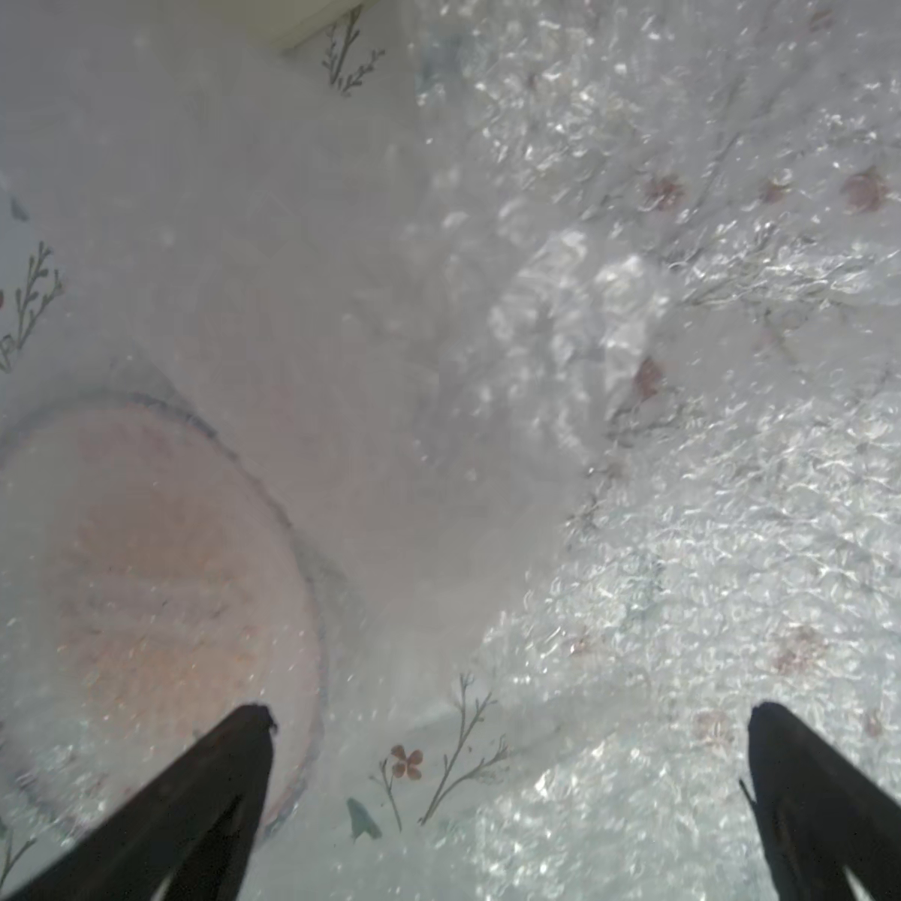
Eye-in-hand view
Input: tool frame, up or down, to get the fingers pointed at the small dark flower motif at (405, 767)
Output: down
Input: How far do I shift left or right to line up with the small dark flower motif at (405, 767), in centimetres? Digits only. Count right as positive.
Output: -4.4
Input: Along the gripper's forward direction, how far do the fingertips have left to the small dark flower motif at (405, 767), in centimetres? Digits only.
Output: 5.6
